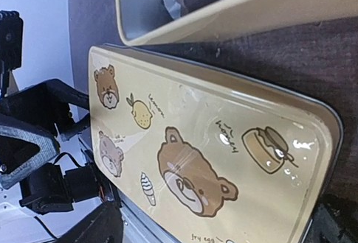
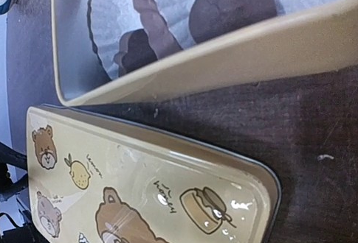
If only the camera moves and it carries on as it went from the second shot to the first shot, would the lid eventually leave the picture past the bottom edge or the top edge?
The top edge.

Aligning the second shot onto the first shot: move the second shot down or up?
Up.

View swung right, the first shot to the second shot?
Yes.

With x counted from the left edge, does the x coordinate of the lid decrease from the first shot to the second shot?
Yes.

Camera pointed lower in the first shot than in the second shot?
Yes.

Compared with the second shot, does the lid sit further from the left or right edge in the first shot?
Left.

